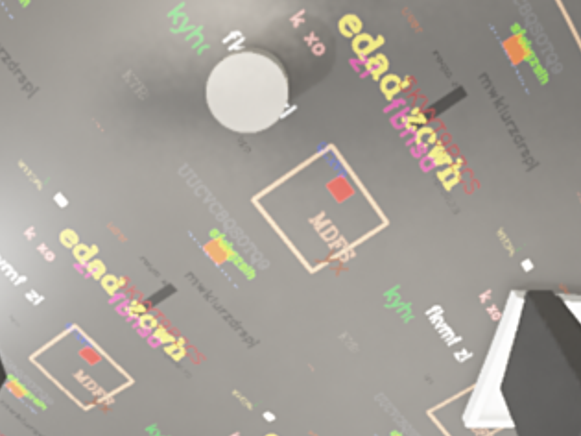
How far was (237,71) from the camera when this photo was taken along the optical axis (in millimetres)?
247

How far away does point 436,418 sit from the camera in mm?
367

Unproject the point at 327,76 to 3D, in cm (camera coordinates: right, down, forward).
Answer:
(1.9, -7.2, 27.2)

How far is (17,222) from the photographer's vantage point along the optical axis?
30.4 cm

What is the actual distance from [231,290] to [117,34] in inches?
6.30

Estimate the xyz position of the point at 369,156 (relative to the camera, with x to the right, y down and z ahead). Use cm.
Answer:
(4.2, -3.3, 28.9)

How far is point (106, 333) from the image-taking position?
1.101 ft

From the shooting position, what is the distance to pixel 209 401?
358 millimetres

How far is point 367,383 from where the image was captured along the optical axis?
352mm

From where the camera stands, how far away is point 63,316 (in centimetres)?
33.1

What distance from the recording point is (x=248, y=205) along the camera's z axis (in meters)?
0.30
